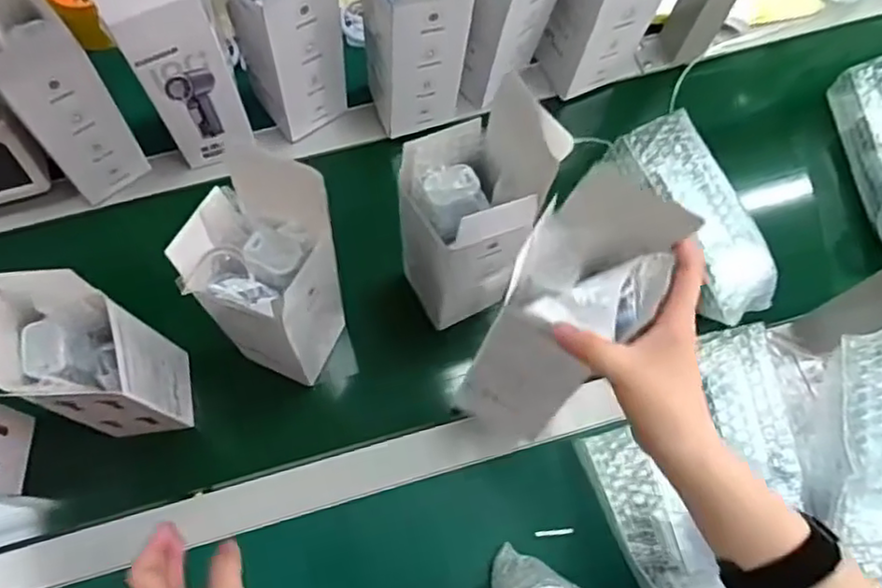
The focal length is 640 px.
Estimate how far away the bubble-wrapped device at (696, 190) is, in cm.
59.4
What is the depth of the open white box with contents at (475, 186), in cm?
49.9
